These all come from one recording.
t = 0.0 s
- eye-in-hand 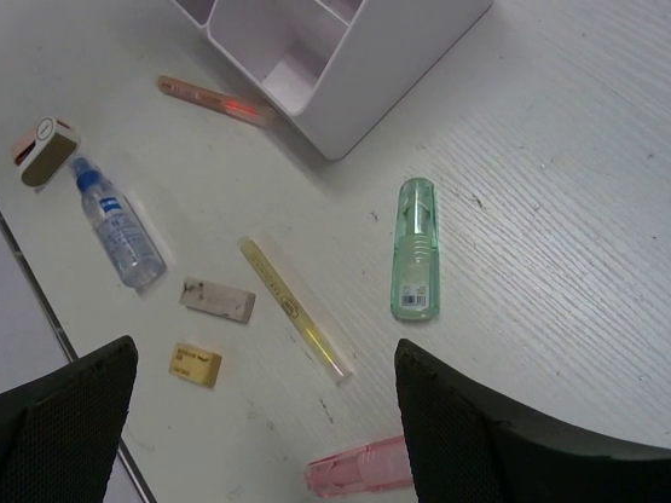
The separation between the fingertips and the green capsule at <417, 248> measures 15.4 centimetres.
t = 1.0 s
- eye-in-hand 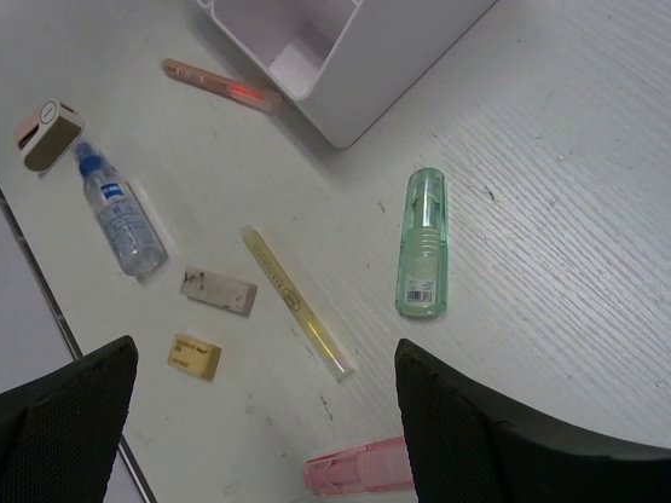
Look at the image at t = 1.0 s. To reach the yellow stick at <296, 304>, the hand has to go right.
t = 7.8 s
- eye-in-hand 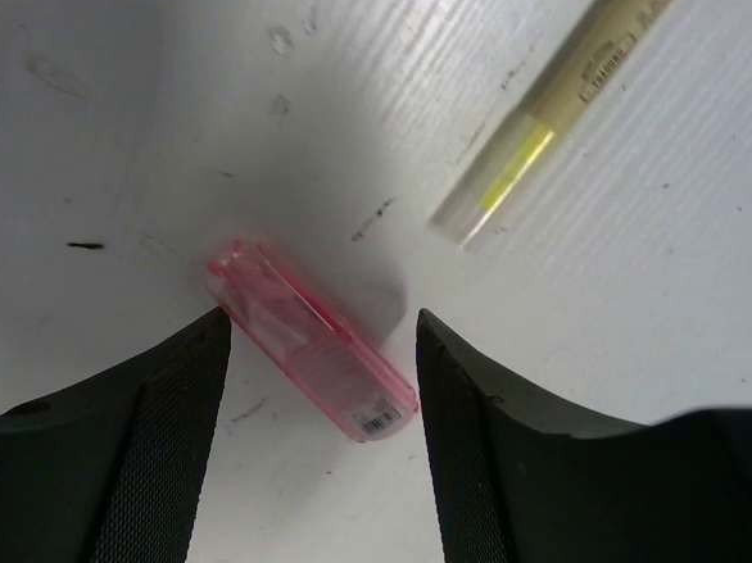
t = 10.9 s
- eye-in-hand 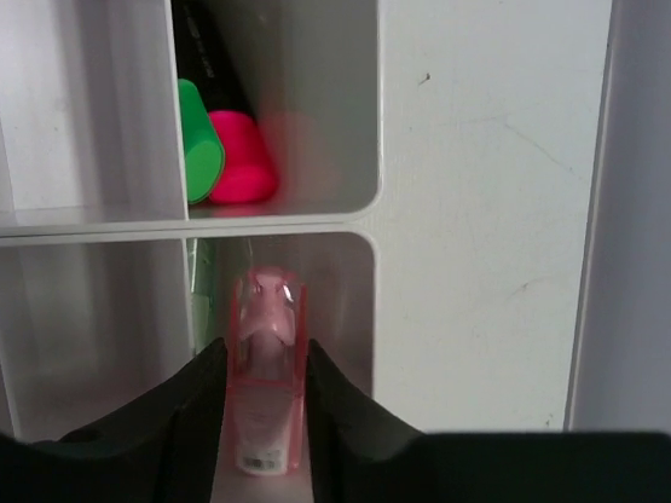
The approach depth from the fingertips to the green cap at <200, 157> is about 4.2 centimetres.
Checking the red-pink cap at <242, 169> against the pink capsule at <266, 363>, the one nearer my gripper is the pink capsule.
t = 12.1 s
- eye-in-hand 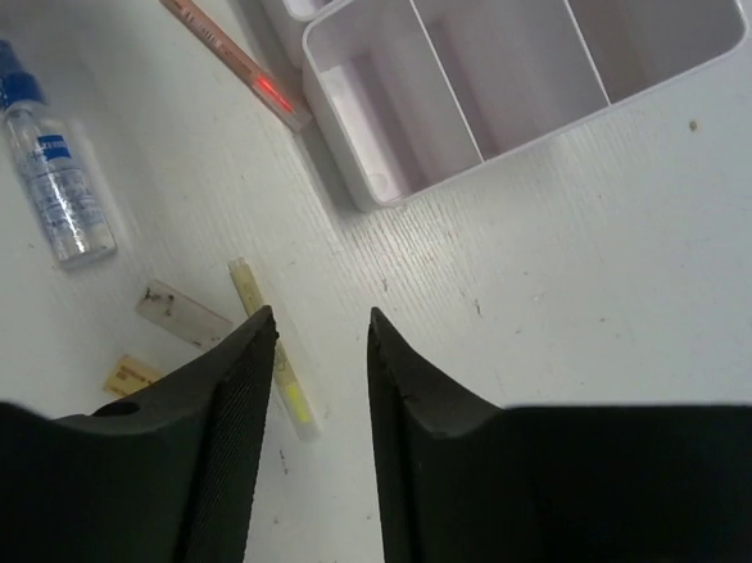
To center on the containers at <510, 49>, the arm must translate right.
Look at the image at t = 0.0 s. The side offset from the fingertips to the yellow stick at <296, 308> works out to 1.3 centimetres to the right.
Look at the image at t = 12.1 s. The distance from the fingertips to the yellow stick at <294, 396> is 17.1 centimetres.
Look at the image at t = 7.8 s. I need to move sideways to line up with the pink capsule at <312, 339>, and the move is 0.2 centimetres to the left.
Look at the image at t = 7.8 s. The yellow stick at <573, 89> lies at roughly 12.3 centimetres from the camera.
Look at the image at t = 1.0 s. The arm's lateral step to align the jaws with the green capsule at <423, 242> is 8.2 centimetres to the right.
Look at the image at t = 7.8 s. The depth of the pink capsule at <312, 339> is 14.6 centimetres.
